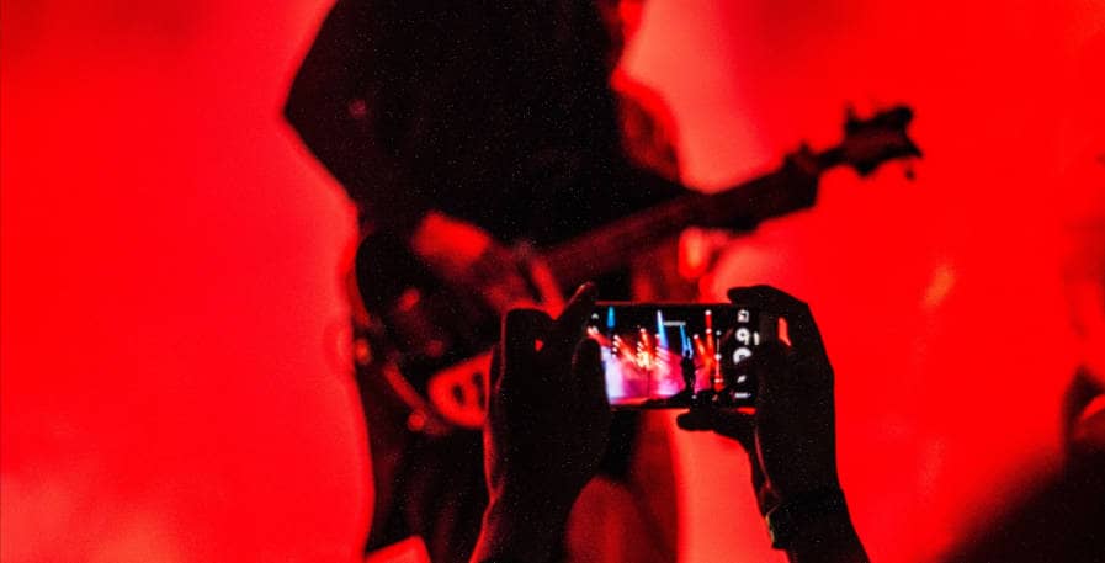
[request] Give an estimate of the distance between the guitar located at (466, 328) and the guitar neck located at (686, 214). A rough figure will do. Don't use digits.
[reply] forty-two centimetres
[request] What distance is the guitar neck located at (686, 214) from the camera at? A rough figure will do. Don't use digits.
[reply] one hundred seventy-six centimetres
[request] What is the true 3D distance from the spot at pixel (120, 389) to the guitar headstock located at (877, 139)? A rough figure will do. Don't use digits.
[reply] one hundred thirty-two centimetres
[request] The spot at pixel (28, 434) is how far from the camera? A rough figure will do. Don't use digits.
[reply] one hundred eighty-five centimetres
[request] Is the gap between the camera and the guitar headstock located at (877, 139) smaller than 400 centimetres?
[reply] yep
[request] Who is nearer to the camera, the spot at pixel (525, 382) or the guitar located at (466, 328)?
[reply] the spot at pixel (525, 382)
